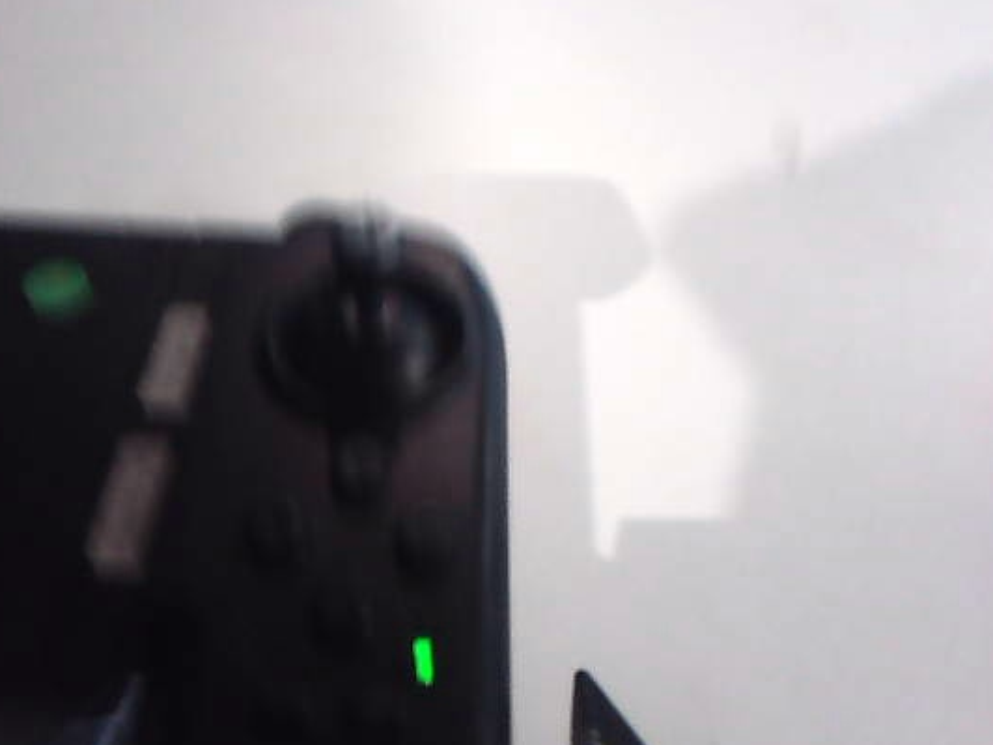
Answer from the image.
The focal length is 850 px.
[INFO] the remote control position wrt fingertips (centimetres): left by 2.4 / up by 1.1 / forward by 2.4
